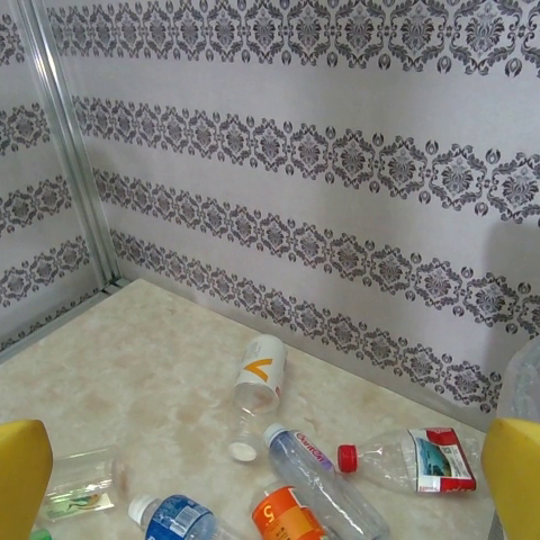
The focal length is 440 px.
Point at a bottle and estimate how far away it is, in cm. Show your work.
Position in the image: (258, 387)
Edge pixels: (241, 461), (269, 335)
Size in the image = √((269 − 241)² + (461 − 335)²) = 129 px
True size ≈ 18.7 cm
Distance from the camera = focal length × true size ÷ size in the image = 440 × 18.7 ÷ 129 = 63.8 cm
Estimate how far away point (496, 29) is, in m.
0.377
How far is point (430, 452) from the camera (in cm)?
52.3
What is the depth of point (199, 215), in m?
0.735
